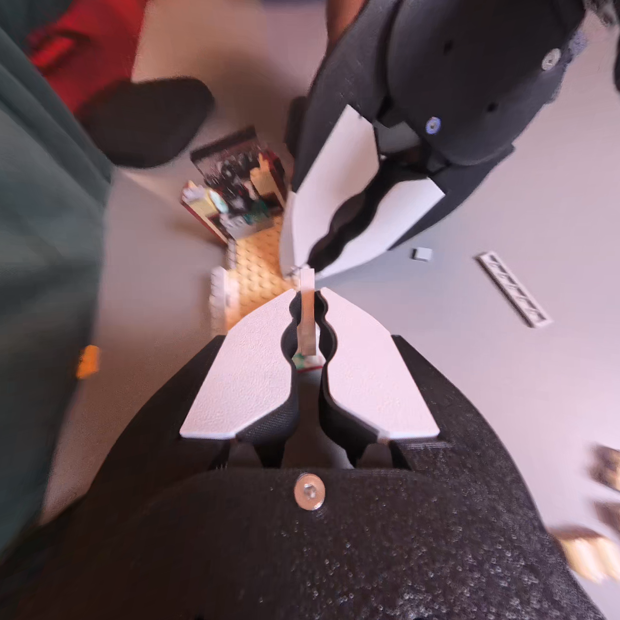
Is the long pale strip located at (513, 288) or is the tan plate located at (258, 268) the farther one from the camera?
tan plate
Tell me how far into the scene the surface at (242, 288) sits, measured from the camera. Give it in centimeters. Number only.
17.8
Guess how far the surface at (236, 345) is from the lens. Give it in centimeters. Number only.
9.0
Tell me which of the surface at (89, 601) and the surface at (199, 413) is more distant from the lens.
surface at (199, 413)
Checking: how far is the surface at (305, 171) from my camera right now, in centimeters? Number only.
11.8
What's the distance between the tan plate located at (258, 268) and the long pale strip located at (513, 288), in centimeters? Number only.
15.4
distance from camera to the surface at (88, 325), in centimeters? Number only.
23.4
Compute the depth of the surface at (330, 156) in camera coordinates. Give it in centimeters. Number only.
11.4
